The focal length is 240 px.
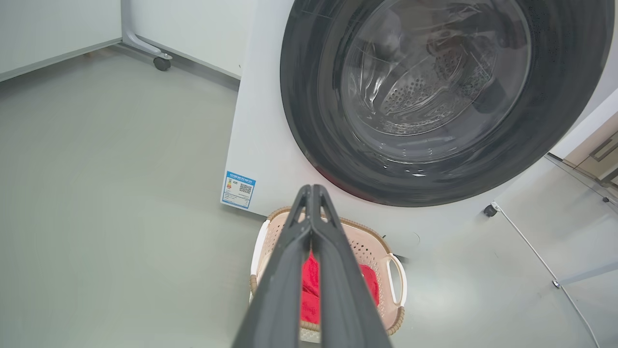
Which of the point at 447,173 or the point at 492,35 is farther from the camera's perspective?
the point at 447,173

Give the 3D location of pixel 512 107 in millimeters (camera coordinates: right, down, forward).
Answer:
(353, -137, 397)

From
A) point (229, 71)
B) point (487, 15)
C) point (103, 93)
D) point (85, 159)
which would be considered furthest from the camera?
point (229, 71)

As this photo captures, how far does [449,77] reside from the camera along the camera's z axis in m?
0.414

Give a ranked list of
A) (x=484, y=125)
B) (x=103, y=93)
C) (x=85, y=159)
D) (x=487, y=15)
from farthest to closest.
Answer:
1. (x=103, y=93)
2. (x=85, y=159)
3. (x=484, y=125)
4. (x=487, y=15)

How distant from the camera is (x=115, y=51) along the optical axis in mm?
996

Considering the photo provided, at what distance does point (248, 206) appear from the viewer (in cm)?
60.8

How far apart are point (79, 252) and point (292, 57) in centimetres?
54.1

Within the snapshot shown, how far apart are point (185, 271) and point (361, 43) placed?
1.803 ft

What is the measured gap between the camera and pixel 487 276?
82.8 cm

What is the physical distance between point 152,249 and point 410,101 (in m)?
0.614

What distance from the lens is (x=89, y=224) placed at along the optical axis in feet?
1.565

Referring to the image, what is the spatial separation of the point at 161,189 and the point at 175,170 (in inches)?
3.17

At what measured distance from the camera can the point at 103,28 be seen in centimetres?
87.3

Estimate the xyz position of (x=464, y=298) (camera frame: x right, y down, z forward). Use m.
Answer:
(0.477, 0.352, 0.710)

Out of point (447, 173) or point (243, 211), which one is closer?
point (447, 173)

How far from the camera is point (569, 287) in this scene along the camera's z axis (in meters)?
0.923

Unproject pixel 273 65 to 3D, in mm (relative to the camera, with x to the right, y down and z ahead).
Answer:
(-63, -201, 393)

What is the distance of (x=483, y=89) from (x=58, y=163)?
0.943 meters

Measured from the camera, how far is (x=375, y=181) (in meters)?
0.483

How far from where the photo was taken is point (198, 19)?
93.0 centimetres

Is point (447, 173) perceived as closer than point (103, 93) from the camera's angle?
Yes

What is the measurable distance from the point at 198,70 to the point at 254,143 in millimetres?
881
